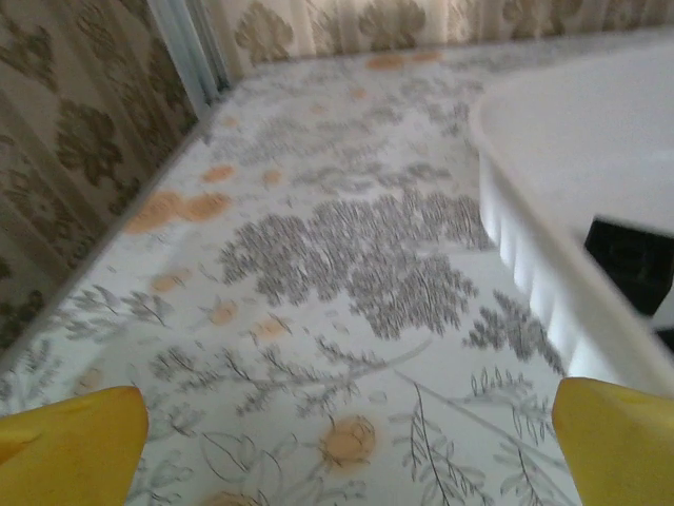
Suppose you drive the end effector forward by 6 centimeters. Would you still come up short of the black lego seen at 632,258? yes
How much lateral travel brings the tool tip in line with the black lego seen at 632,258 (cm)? right 11.4 centimeters
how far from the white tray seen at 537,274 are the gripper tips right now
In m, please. ~0.084 meters
